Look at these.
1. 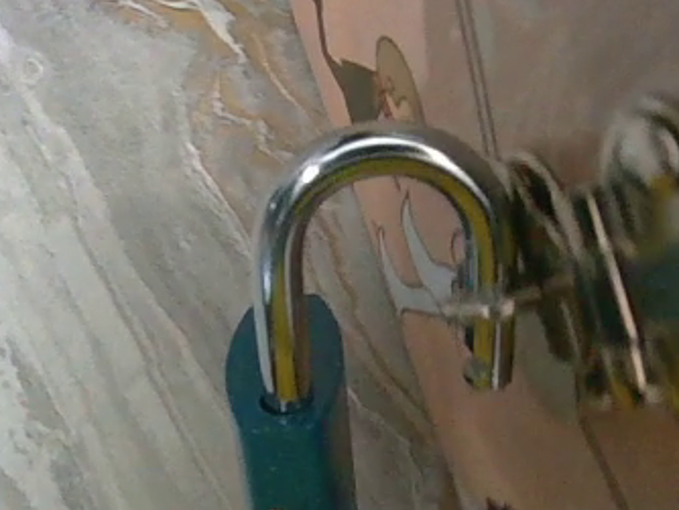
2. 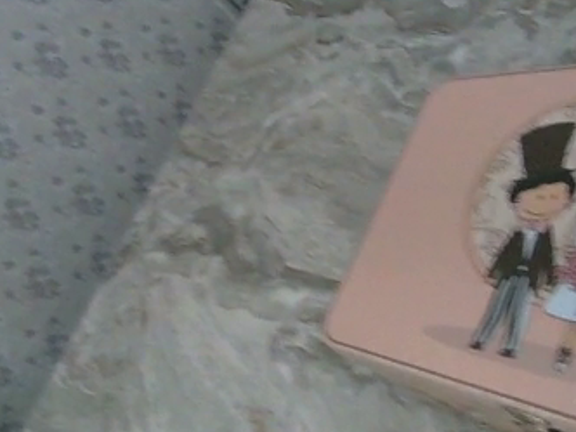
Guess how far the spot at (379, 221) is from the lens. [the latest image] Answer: approximately 39.8 centimetres
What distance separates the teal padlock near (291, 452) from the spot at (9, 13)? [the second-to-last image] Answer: approximately 7.7 centimetres
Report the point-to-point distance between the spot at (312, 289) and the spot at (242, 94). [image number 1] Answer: approximately 3.0 centimetres
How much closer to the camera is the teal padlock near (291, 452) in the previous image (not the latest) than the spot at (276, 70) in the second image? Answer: 67.2 centimetres
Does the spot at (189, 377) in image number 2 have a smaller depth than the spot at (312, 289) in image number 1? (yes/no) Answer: no
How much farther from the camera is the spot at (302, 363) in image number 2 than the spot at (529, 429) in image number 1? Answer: 40.7 centimetres
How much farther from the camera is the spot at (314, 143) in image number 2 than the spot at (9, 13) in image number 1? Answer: 51.8 centimetres
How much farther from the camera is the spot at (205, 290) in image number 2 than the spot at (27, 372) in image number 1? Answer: 51.0 centimetres
